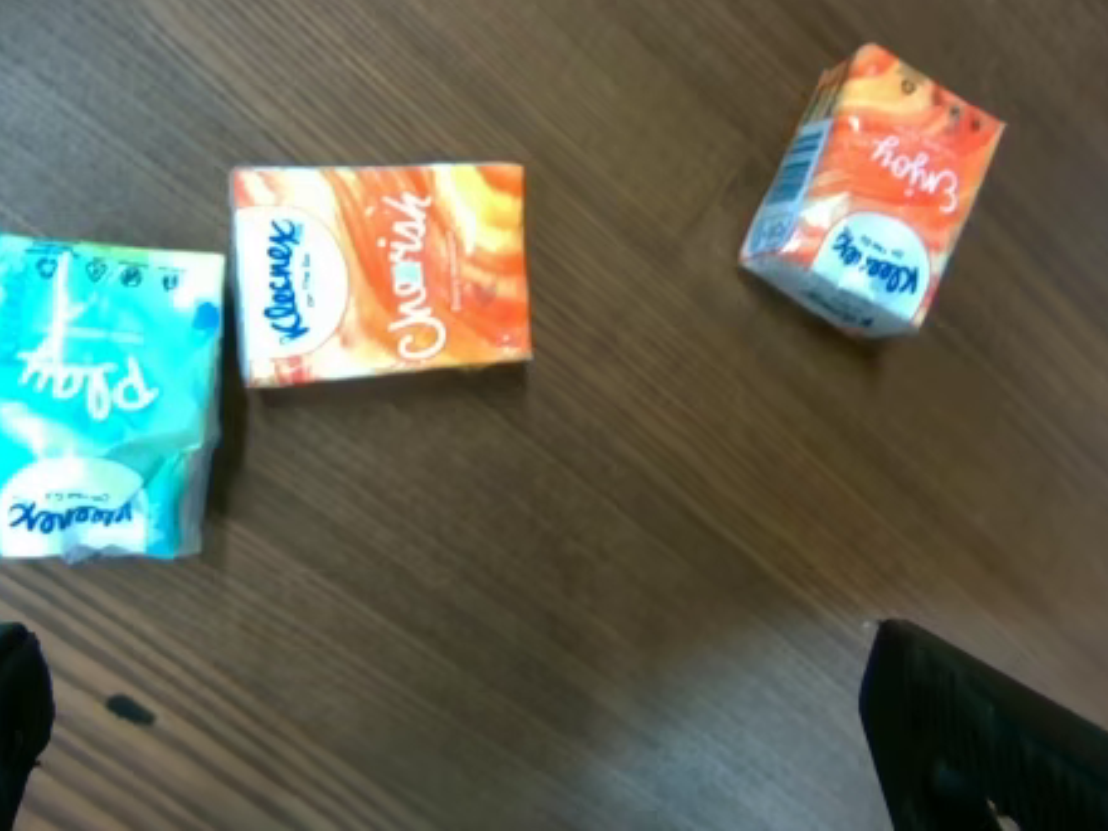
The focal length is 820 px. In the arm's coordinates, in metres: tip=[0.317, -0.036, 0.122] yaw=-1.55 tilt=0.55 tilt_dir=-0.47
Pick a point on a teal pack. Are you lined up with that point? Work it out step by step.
Teal pack: pixel (99, 313)
Going straight down, the gripper lands at: (317, 511)
Gap right in the image ≈ -0.051 m
Gap up in the image ≈ 0.049 m
Image right, in the arm's axes = (cos(yaw), sin(yaw)) = (cos(-1.55), sin(-1.55)) = (0.021, -1.000)
Image up, in the arm's axes = (-sin(yaw), cos(yaw)) = (1.000, 0.021)
Move = gap right × image right + gap up × image up = -0.051 × (0.021, -1.000) + 0.049 × (1.000, 0.021) = (0.048, 0.052) m
New position = tip + move = (0.317, -0.036) + (0.048, 0.052) = (0.365, 0.016) m
Length of the move = √(0.048² + 0.052²) = 0.071 m
Lined up (within 0.02 m)? 0.071 ≥ 0.02, so no
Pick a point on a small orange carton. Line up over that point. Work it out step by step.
Small orange carton: pixel (885, 164)
Going straight down, the gripper lands at: (317, 511)
Gap right in the image ≈ 0.158 m
Gap up in the image ≈ 0.102 m
Image right, in the arm's axes = (cos(yaw), sin(yaw)) = (cos(-1.55), sin(-1.55)) = (0.021, -1.000)
Image up, in the arm's axes = (-sin(yaw), cos(yaw)) = (1.000, 0.021)
Move = gap right × image right + gap up × image up = 0.158 × (0.021, -1.000) + 0.102 × (1.000, 0.021) = (0.105, -0.156) m
New position = tip + move = (0.317, -0.036) + (0.105, -0.156) = (0.422, -0.192) m
Length of the move = √(0.105² + (-0.156)²) = 0.188 m
Lined up before moving (within 0.02 m)? 0.188 ≥ 0.02, so no
